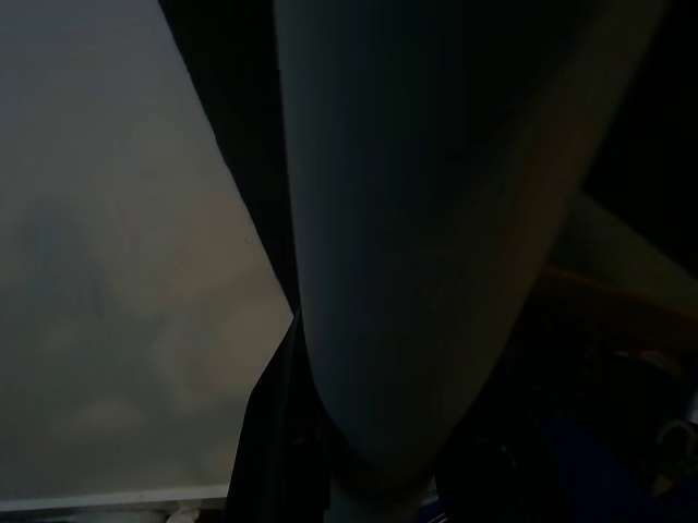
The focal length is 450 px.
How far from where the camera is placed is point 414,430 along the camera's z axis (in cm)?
6.7

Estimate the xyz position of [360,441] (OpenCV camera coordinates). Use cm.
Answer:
(0.1, 2.8, 6.9)

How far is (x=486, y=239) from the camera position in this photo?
0.06m

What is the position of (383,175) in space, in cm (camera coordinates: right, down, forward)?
(0.4, -1.1, 5.9)

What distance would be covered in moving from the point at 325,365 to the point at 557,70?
0.05m

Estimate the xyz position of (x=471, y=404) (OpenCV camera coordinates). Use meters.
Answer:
(0.018, 0.023, 0.068)

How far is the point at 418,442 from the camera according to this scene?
0.07m

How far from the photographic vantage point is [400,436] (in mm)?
67

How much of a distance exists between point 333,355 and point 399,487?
30 mm

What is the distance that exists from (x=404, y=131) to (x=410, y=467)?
5.3cm

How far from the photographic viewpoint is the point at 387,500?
79 mm

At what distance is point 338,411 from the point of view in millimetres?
68

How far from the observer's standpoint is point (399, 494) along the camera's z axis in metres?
0.08

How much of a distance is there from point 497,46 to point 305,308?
0.145 feet

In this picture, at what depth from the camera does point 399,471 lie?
72mm

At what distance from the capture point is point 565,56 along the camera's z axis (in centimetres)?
5.3

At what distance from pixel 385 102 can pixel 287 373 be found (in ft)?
0.14

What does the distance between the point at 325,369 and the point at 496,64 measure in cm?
4.7
